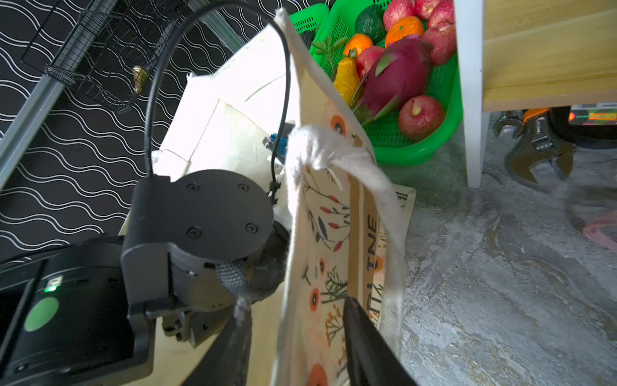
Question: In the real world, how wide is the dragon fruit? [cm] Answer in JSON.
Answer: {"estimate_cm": 7.4}

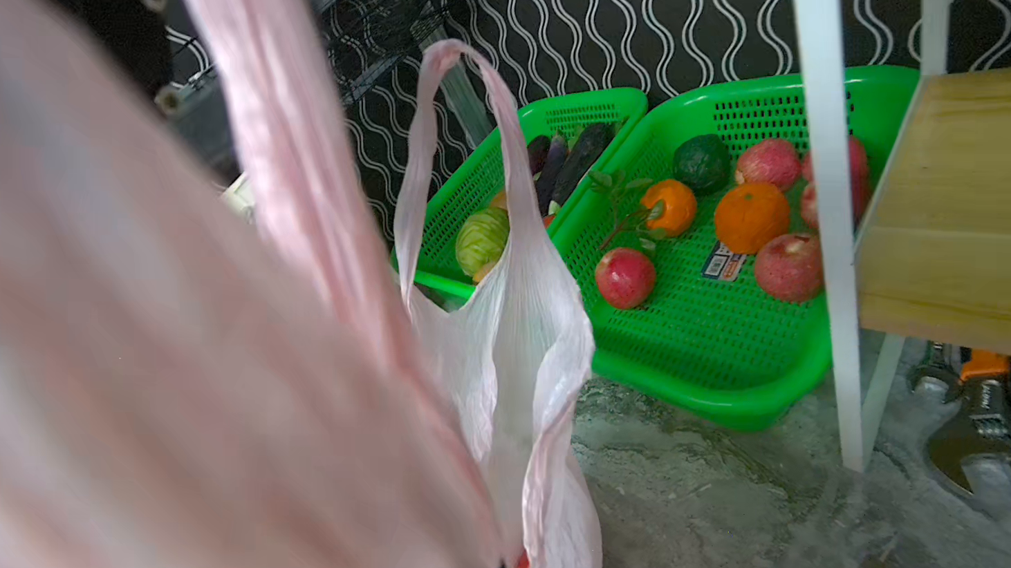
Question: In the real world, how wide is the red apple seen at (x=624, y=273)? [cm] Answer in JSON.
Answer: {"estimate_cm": 5.9}

